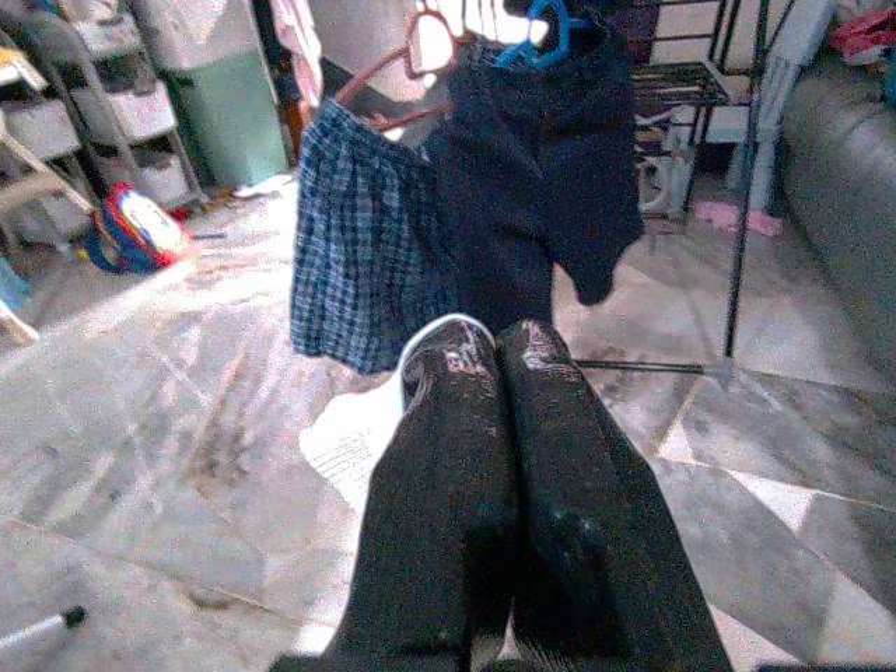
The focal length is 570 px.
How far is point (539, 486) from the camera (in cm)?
6.0
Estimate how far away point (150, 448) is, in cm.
118.2
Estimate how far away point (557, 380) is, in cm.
7.4
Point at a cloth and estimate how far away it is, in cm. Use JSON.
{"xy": [368, 286], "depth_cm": 64.0}
